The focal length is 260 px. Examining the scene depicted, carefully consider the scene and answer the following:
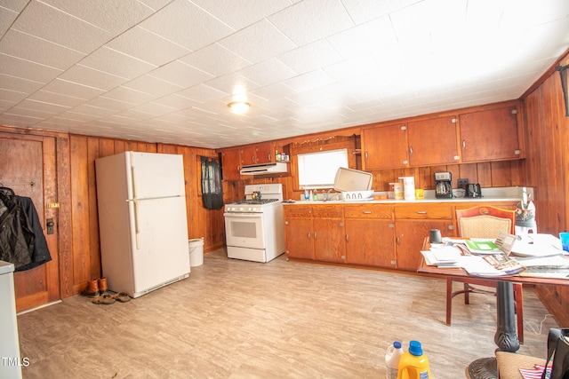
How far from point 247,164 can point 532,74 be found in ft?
13.2

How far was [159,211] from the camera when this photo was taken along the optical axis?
11.1ft

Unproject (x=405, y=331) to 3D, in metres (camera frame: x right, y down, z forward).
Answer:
(1.00, 1.18, 2.12)

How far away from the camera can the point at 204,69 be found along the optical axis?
1.83m

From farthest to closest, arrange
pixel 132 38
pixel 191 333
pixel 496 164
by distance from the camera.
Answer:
pixel 496 164
pixel 191 333
pixel 132 38

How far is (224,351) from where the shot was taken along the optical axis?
2006 mm

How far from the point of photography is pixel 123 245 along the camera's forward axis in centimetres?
322

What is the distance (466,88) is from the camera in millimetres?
2543

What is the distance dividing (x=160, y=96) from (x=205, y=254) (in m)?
3.49

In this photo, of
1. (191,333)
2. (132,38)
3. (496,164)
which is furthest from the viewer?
(496,164)

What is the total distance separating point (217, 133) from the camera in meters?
3.94

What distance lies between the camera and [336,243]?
3.79m

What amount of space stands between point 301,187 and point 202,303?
260cm

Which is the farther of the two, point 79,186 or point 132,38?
point 79,186

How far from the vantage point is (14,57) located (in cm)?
152

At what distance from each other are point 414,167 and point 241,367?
129 inches

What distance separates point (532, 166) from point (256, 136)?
3551mm

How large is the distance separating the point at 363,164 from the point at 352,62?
88.1 inches

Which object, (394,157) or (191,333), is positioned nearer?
(191,333)

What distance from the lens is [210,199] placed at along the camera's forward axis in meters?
5.17

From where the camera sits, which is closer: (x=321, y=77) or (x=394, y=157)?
(x=321, y=77)

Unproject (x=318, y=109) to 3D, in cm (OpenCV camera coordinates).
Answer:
(40, -93, 298)

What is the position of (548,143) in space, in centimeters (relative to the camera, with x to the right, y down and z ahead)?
(235, -41, 229)
